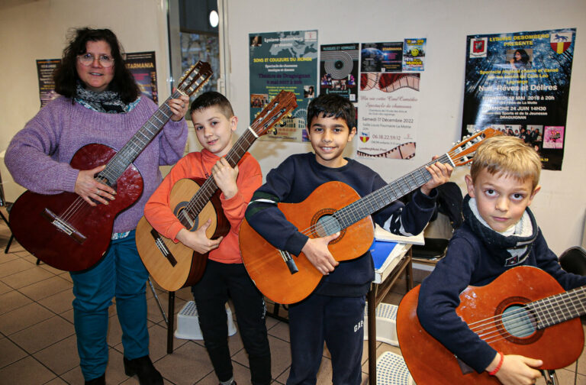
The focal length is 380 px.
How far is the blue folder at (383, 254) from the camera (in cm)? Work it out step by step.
Edge pixels: (393, 242), (375, 269)
Real size ≈ 17.9 cm
Apparent size = sqrt((393 - 375)^2 + (269 - 242)^2) = 32 px
Depth = focal length * real size / apparent size = 380 * 17.9 / 32 = 212.6 cm
